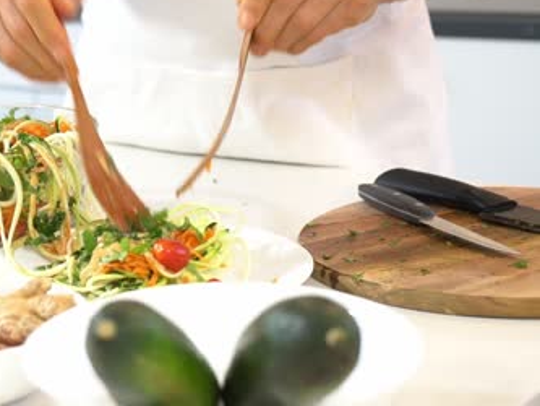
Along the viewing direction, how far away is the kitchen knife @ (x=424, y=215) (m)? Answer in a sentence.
The distance between the camera and the kitchen knife @ (x=424, y=215) comes out to 1.34 metres.
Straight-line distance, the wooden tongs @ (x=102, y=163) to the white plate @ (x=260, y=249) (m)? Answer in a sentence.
Between the wooden tongs @ (x=102, y=163) and the white plate @ (x=260, y=249), the distance is 0.14 metres.
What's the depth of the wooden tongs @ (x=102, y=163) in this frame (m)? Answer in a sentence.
Along the camera's viewing axis, the wooden tongs @ (x=102, y=163) are 1.24 metres out.
